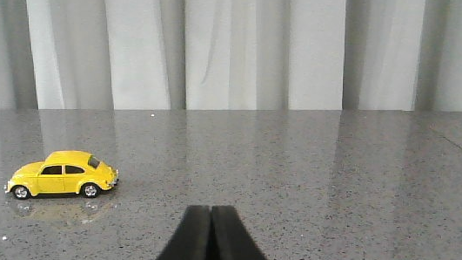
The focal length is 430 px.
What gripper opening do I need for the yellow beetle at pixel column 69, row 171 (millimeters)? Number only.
44
